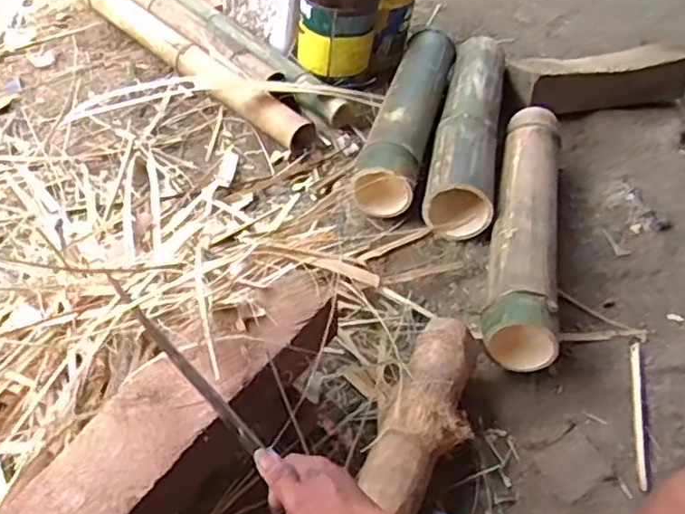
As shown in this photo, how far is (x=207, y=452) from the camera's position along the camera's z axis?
878 millimetres

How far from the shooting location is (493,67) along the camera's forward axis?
59.49 inches

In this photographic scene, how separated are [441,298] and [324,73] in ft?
2.15

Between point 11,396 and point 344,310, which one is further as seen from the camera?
point 344,310

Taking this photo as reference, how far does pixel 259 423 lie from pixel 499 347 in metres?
0.38

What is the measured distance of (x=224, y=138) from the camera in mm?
1371

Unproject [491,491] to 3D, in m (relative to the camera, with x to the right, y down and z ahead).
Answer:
(0.194, 0.308, 0.886)

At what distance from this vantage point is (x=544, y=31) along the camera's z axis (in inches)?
76.67

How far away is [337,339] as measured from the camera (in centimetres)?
96.2

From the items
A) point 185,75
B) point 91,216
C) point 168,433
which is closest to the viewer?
point 168,433

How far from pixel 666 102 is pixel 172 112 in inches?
49.05

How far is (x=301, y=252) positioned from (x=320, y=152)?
1.107 ft

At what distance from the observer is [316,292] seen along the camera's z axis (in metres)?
0.81

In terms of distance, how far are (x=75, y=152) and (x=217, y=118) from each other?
319 millimetres

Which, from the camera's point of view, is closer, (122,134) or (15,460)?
(15,460)

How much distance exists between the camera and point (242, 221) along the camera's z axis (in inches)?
45.18

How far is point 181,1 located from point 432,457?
1.35 metres

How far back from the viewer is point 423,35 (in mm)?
1618

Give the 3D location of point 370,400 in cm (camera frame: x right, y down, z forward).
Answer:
(3.8, 20.0, 92.5)

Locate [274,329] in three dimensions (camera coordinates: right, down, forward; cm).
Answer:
(-8.0, 8.5, 76.0)

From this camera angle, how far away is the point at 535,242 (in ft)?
3.60

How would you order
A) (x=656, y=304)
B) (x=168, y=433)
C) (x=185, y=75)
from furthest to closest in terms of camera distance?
(x=185, y=75) > (x=656, y=304) > (x=168, y=433)
